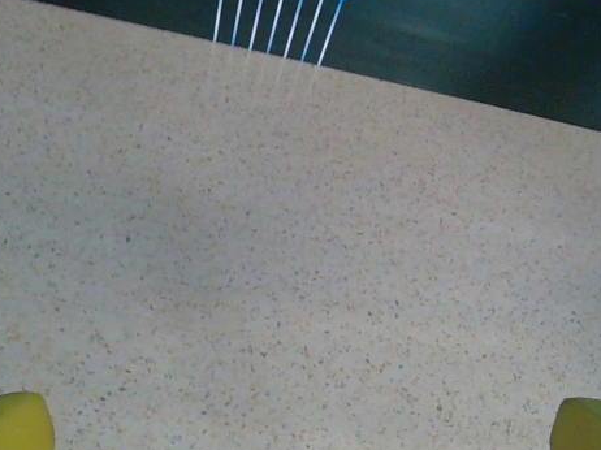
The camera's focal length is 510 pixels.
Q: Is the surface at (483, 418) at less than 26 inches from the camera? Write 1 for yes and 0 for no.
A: 1
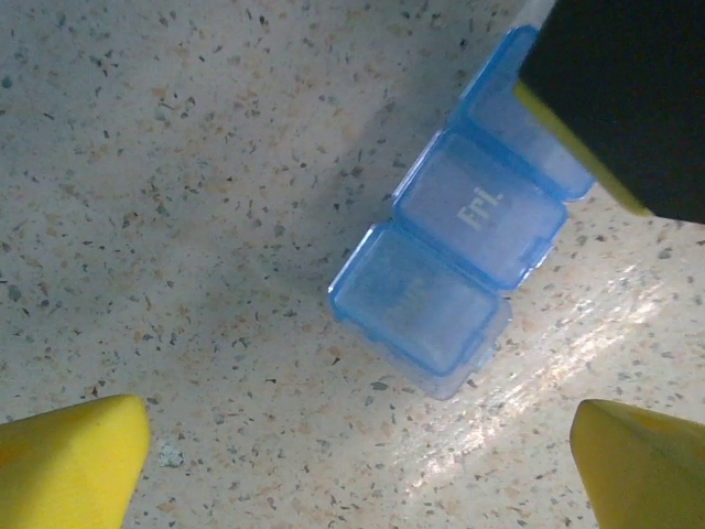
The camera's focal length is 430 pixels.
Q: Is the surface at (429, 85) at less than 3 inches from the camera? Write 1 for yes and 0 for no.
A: 0
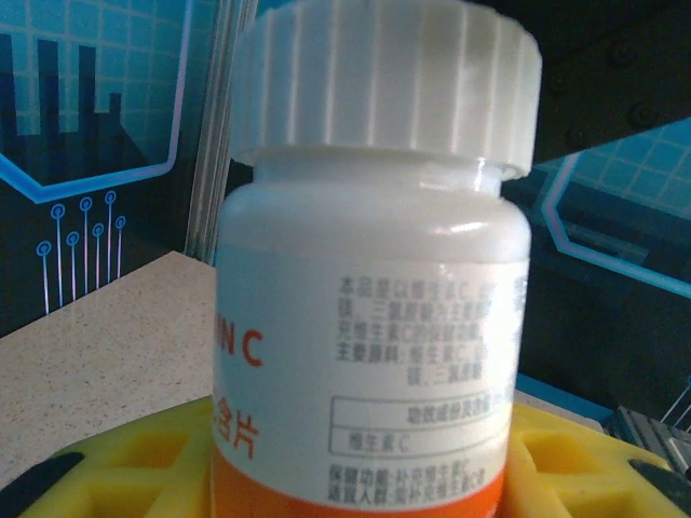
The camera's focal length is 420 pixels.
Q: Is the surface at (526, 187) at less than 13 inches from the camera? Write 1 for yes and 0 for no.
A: 0
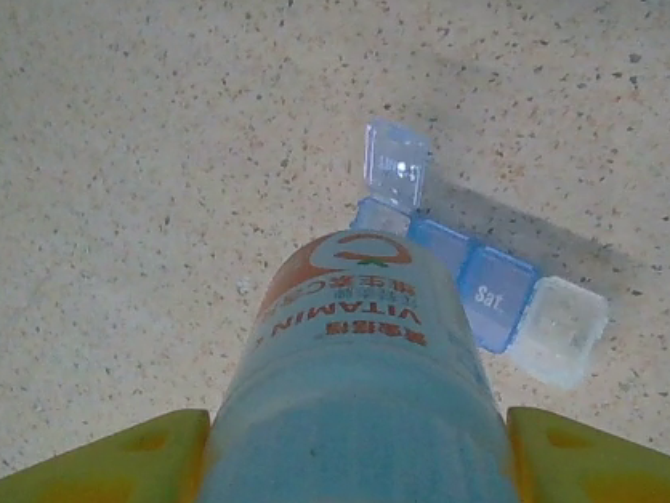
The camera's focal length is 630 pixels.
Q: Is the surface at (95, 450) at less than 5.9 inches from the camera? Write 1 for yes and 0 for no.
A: 1
